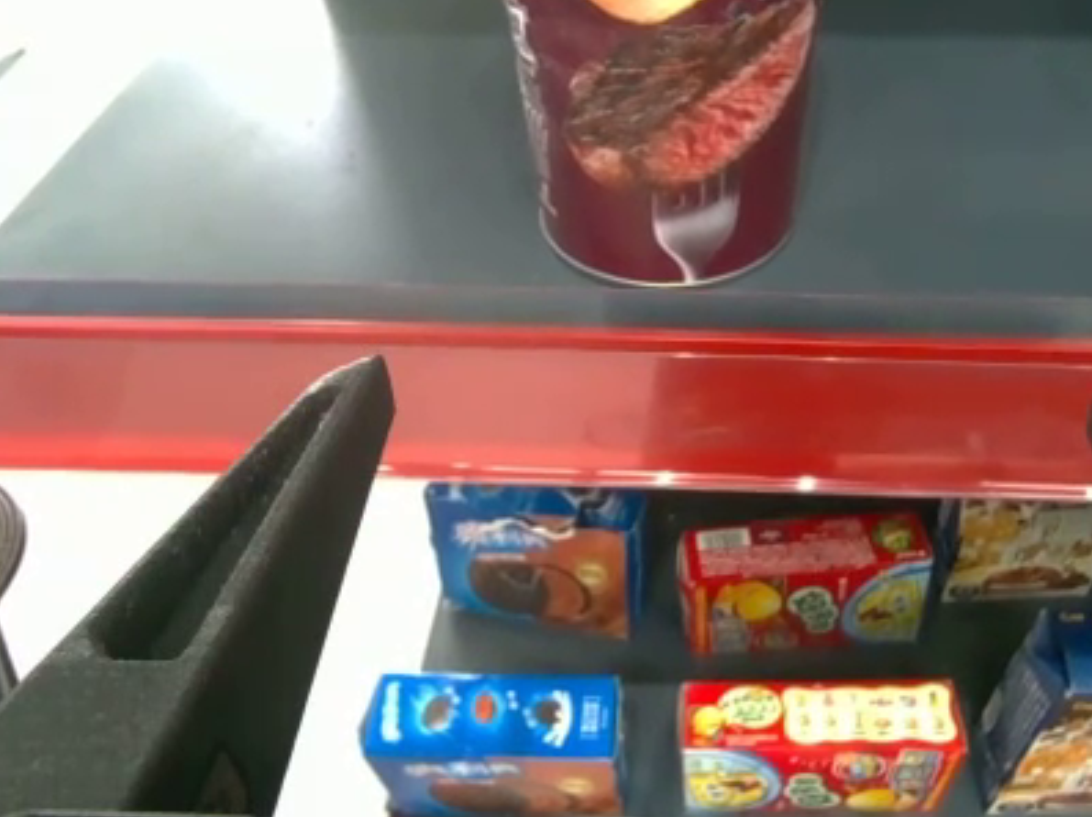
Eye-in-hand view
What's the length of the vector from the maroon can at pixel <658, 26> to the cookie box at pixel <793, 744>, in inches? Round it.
14in
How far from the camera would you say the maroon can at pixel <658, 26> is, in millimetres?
153mm
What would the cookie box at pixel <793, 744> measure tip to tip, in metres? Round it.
0.13m
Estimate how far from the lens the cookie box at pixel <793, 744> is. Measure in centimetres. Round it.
42cm
